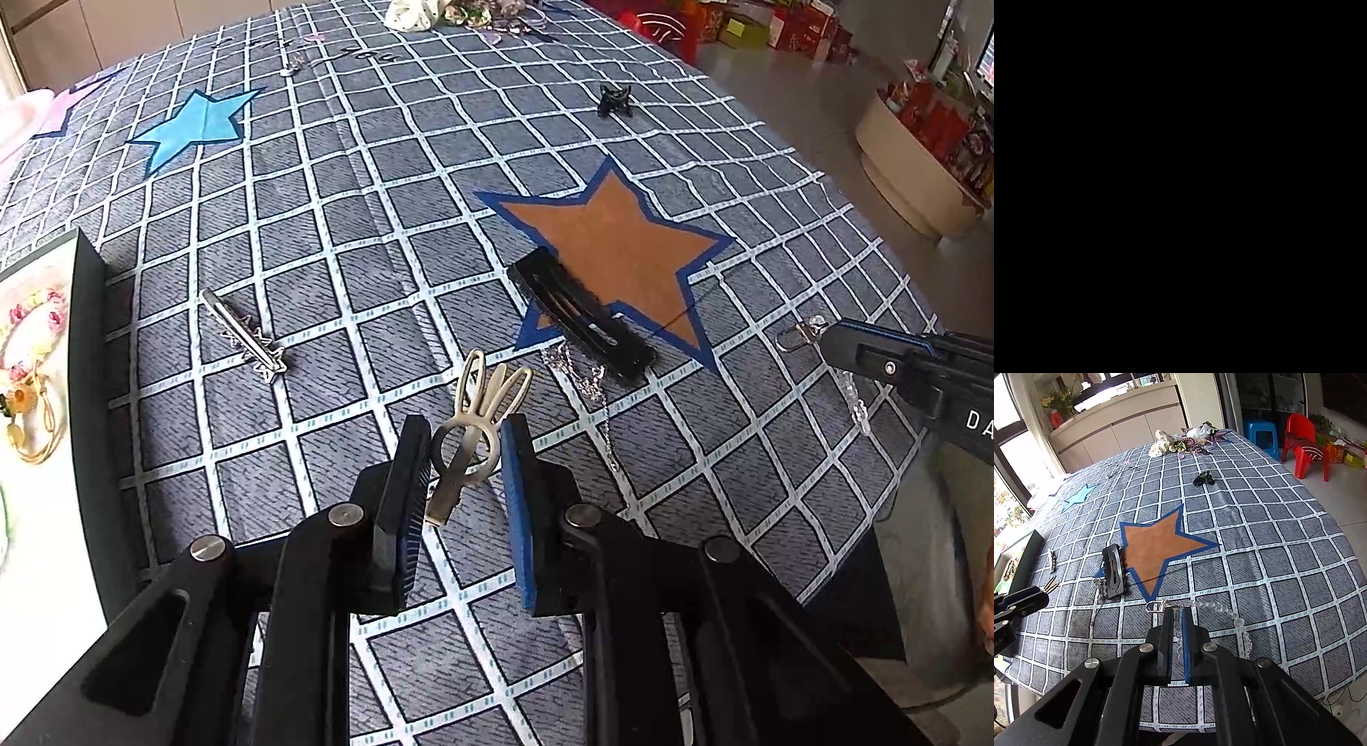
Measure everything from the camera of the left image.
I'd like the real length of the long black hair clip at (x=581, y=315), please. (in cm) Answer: 8.0 centimetres
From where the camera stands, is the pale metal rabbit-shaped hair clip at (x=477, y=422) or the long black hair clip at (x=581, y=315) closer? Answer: the pale metal rabbit-shaped hair clip
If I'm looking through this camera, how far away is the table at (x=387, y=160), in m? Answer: 0.274 metres
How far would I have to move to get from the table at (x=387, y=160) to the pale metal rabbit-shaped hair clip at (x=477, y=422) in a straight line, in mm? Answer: 200 millimetres
